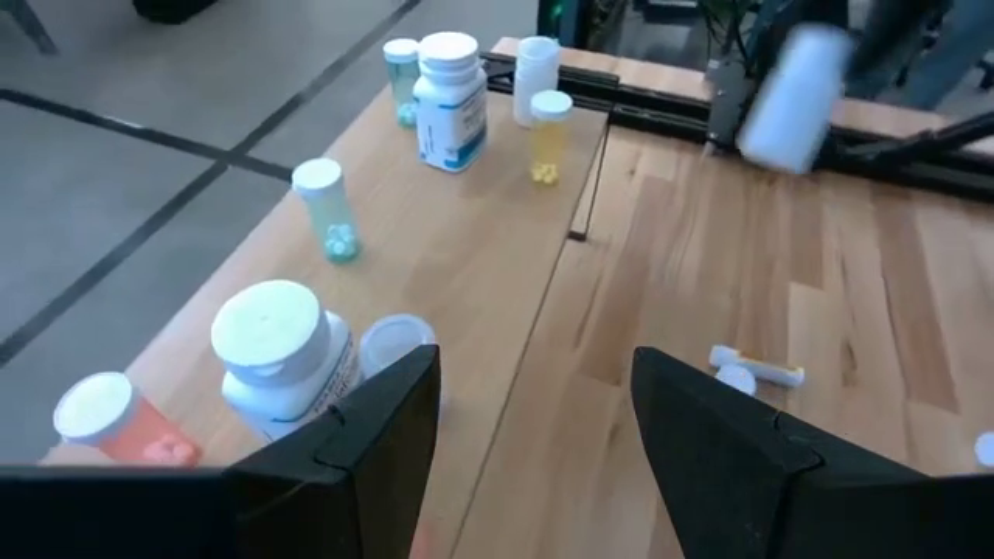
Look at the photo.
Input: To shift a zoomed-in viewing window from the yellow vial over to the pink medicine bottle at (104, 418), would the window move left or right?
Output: left
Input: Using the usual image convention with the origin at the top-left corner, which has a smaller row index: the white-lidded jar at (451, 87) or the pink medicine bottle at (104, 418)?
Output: the white-lidded jar
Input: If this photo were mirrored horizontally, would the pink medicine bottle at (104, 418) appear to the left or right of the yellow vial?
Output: right
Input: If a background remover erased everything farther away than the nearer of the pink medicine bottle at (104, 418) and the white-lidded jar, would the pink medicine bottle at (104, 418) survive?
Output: yes
